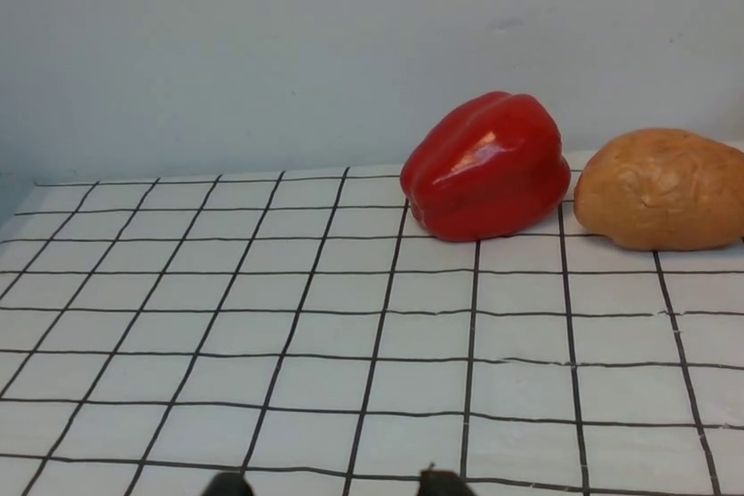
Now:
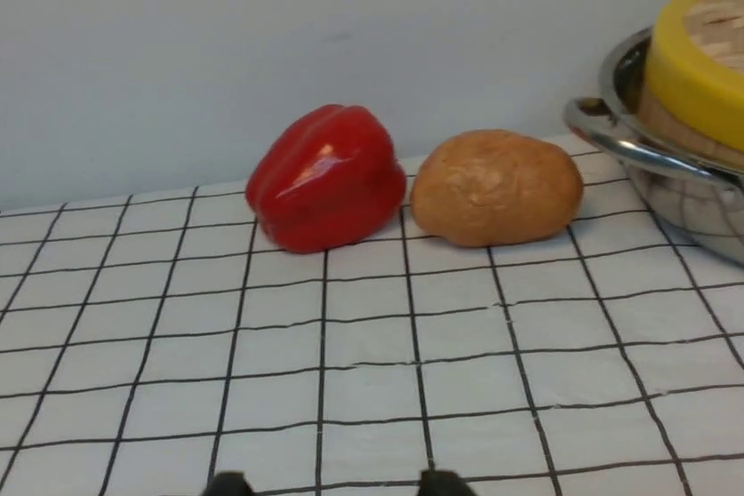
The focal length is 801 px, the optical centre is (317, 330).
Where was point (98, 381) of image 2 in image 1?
[247, 349]
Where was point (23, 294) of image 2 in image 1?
[179, 259]
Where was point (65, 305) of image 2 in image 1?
[218, 272]
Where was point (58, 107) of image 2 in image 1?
[225, 79]
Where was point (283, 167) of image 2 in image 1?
[445, 153]
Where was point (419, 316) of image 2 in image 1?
[576, 317]
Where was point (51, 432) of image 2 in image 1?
[202, 392]
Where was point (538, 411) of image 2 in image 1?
[704, 429]
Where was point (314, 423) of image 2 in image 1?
[460, 414]
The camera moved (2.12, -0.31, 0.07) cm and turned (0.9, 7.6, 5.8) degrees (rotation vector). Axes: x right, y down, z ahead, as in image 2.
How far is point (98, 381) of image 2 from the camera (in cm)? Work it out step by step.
Match in image 1: (247, 349)
Lens distortion: small
With the camera's turn undone = (247, 349) rotated by (-0.9, -7.6, -5.8) degrees = (141, 375)
Parallax in x = 141 - 98 = 43 px
Pixels from centre = 141 - 317 = -176 px
Depth = (focal length * move right - pixels from centre * move ahead) / parallax = (801 * 2.12 - (-176) * 0.07) / 43 = (1698.12 - (-12.32)) / 43 = 1710.44 / 43 = 39.8 cm
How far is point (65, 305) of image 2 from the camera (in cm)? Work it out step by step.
Match in image 1: (218, 272)
Lens distortion: small
With the camera's turn undone = (218, 272) rotated by (-0.9, -7.6, -5.8) degrees = (103, 299)
Parallax in x = 103 - 65 = 38 px
Pixels from centre = 103 - 317 = -214 px
Depth = (focal length * move right - pixels from centre * move ahead) / parallax = (801 * 2.12 - (-214) * 0.07) / 38 = (1698.12 - (-14.98)) / 38 = 1713.1 / 38 = 45.1 cm
